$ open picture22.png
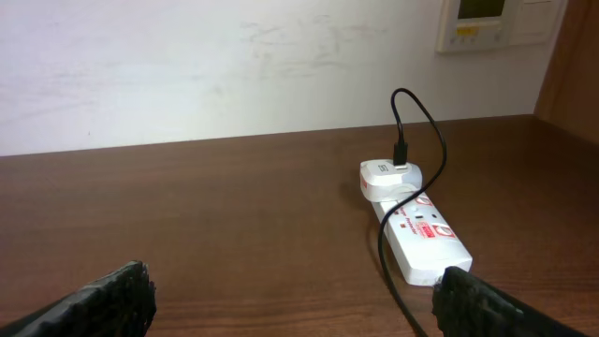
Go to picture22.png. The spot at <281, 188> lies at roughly four hundred forty-four millimetres from the camera.
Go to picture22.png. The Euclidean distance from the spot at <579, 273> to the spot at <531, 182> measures one hundred seventy-one millimetres.
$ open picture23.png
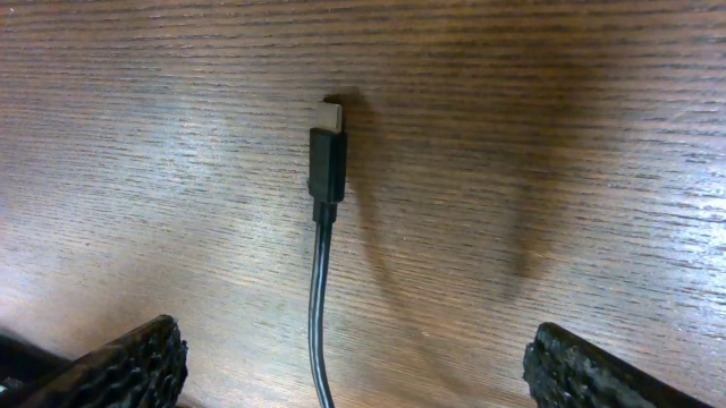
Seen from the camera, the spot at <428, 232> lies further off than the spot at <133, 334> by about twenty-six millimetres.
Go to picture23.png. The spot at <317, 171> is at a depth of ninety-six millimetres.
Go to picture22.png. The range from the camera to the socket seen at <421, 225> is three hundred twenty-three millimetres.
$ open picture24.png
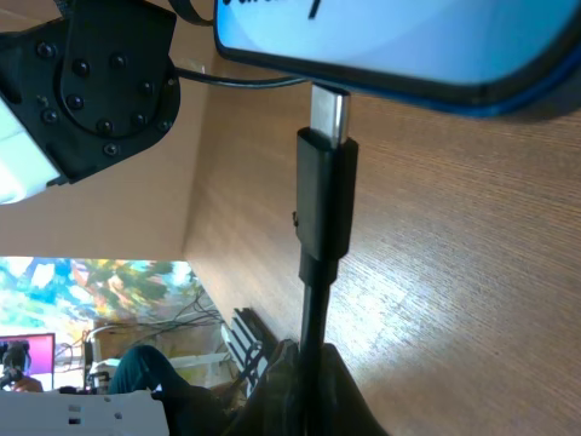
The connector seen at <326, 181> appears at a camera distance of seventy-one millimetres.
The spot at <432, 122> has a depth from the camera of two hundred ninety-eight millimetres.
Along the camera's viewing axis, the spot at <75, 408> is two hundred eighty-two millimetres out.
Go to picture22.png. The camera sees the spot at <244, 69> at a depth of five hundred fifty-seven millimetres.
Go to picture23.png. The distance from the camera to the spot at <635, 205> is eighty-one millimetres.
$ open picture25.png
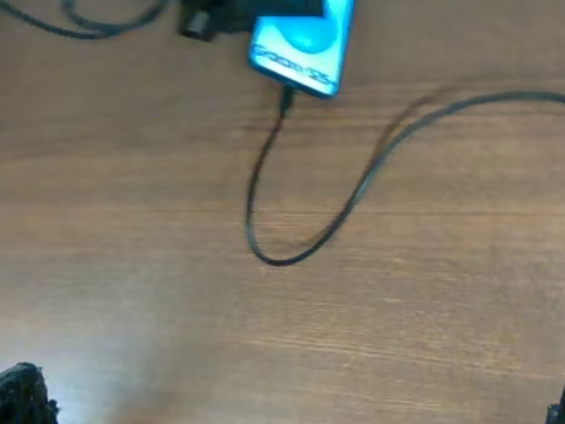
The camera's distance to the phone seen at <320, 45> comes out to four hundred thirteen millimetres.
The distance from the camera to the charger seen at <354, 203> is four hundred six millimetres.
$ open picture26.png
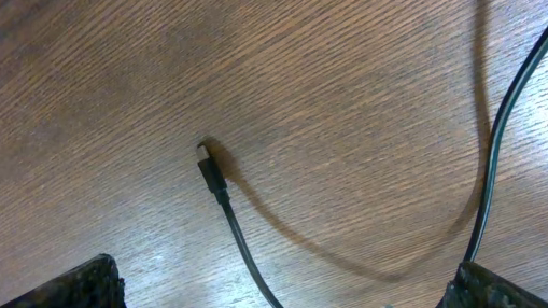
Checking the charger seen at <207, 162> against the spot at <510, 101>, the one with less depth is the spot at <510, 101>.
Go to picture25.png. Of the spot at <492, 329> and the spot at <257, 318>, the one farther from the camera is the spot at <257, 318>.
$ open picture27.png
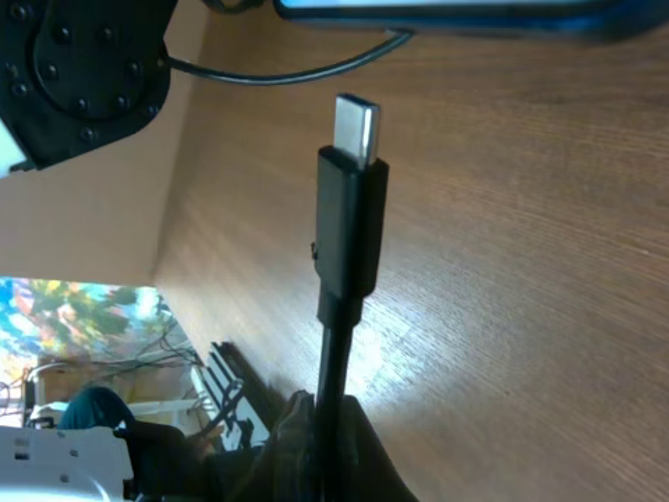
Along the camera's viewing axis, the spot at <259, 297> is five hundred one millimetres out.
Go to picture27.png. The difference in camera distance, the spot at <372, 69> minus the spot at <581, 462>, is one hundred sixty-three millimetres.
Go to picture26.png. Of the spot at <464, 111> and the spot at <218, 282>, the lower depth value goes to the spot at <464, 111>.
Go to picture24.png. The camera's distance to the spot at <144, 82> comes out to one hundred sixty-three millimetres.
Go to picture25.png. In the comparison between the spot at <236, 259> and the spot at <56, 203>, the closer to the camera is the spot at <236, 259>.
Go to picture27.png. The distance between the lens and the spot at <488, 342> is two hundred seventy-five millimetres.
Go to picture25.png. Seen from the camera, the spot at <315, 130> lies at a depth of four hundred thirty-four millimetres.
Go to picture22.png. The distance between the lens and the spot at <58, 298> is two hundred ninety-six millimetres.
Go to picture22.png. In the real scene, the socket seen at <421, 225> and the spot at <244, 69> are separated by four hundred six millimetres, point to point.
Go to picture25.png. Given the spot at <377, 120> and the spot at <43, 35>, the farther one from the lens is the spot at <43, 35>.
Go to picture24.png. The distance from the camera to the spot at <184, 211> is eight hundred forty-four millimetres.
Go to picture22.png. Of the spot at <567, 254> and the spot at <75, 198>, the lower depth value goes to the spot at <567, 254>.
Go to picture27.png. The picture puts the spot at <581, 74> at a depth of two hundred forty-seven millimetres.
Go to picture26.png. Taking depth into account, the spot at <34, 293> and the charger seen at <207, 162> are one hundred twelve millimetres apart.
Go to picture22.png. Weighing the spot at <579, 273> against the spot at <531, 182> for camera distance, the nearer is the spot at <579, 273>.
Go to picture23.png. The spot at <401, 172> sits ninety-seven millimetres from the camera.
